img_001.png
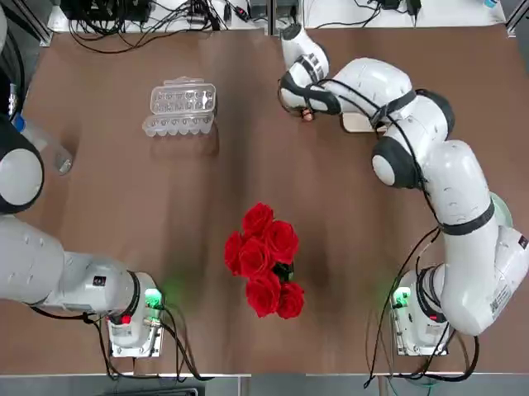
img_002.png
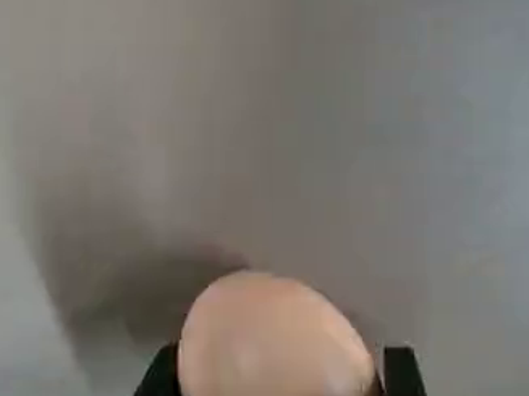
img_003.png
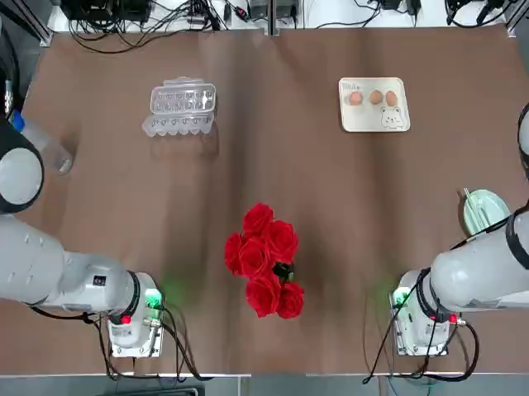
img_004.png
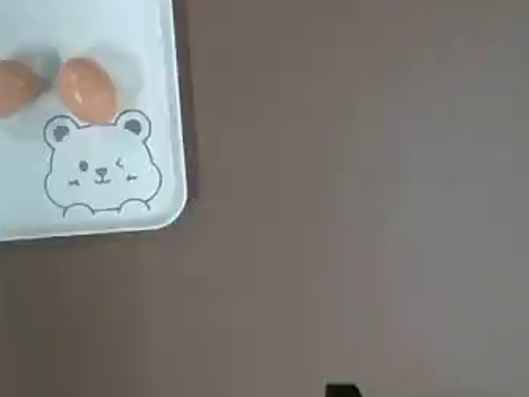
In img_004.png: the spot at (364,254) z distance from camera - 56.6 cm
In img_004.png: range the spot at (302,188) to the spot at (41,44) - 25.5 cm
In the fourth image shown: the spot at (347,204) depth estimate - 55.3 cm
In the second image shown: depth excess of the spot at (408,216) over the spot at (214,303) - 2.4 cm
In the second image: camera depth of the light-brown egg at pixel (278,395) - 12.8 cm
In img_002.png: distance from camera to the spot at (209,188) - 15.6 cm
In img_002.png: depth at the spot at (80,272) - 15.4 cm
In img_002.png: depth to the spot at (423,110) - 16.3 cm
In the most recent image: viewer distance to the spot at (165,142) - 51.7 cm
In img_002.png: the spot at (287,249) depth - 16.3 cm
